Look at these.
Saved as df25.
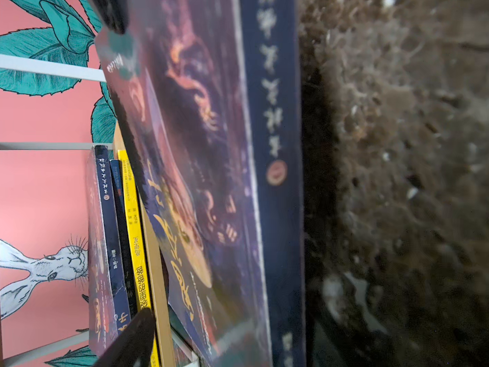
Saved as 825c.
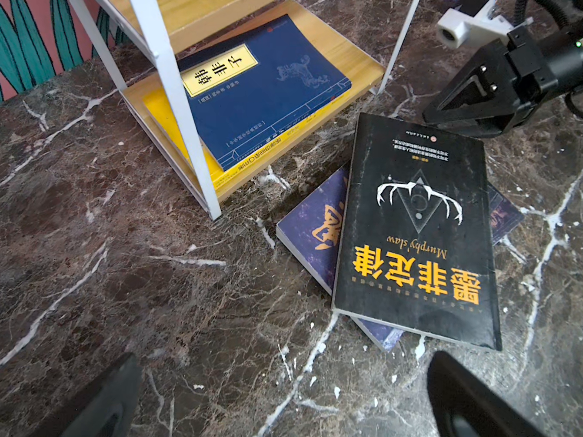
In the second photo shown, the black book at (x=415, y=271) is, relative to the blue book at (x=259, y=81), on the right.
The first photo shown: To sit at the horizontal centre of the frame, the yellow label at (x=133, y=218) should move right.
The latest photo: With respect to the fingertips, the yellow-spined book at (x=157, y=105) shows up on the left side of the frame.
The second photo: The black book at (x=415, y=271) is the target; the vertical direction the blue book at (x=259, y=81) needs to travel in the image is down.
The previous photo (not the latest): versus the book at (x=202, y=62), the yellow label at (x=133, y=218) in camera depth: farther
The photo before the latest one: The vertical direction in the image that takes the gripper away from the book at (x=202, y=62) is down.
